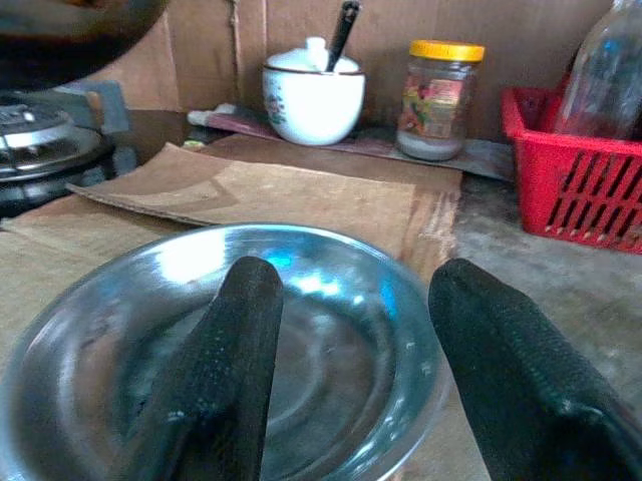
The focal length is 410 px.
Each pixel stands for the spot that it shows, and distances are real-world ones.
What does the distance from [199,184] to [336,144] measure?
0.194m

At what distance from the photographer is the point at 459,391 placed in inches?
3.47

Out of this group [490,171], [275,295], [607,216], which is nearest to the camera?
[275,295]

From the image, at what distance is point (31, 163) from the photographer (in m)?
0.371

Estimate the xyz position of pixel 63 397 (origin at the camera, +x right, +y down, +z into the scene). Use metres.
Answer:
(-0.094, 0.059, 0.149)

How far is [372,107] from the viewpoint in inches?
20.91

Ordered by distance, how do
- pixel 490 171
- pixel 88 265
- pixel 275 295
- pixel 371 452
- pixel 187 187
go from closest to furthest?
pixel 275 295
pixel 371 452
pixel 88 265
pixel 187 187
pixel 490 171

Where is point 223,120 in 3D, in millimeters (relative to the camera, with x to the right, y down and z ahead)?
(-125, -146, 518)

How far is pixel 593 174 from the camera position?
10.72 inches

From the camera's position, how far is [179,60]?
0.599 meters

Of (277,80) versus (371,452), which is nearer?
(371,452)

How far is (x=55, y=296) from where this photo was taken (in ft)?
0.698

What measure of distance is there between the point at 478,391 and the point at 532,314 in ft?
0.060

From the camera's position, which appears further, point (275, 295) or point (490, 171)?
point (490, 171)

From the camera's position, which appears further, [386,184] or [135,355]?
[386,184]

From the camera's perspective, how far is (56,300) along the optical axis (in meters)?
0.170

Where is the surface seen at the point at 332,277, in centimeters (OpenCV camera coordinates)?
(0.6, 2.2, 21.4)

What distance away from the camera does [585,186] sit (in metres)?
0.279

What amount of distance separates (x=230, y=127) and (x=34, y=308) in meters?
0.354

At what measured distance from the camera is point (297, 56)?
0.449 m

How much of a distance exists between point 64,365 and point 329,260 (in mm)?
125

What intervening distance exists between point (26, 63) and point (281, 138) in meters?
0.253

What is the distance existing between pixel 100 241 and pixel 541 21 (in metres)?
0.466
